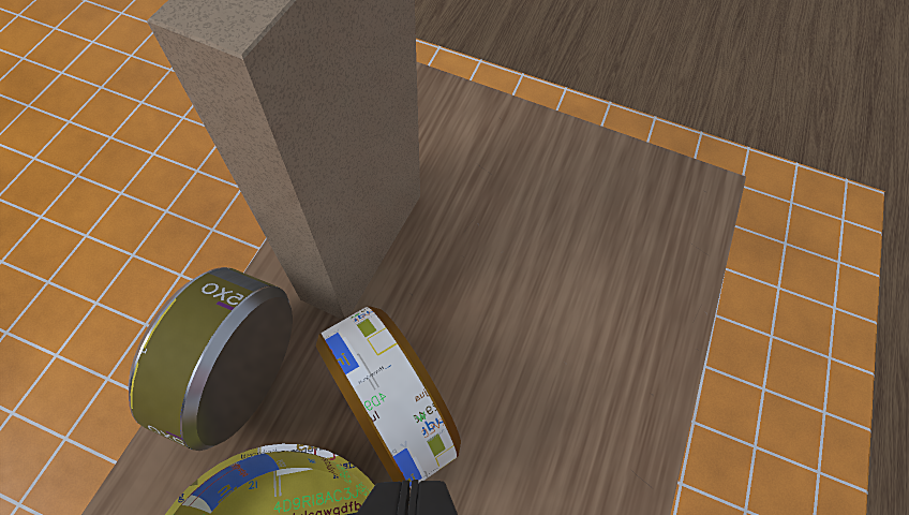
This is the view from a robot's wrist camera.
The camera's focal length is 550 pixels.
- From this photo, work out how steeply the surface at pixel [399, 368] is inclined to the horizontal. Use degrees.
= 4
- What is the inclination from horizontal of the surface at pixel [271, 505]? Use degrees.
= 0
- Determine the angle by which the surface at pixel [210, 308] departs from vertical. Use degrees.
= 74
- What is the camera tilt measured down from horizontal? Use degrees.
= 63
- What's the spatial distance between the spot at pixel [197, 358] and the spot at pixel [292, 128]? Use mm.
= 112
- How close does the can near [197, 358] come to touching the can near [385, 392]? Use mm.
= 25
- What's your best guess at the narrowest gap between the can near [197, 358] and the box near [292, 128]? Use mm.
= 11
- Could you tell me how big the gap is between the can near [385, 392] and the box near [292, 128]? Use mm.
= 18
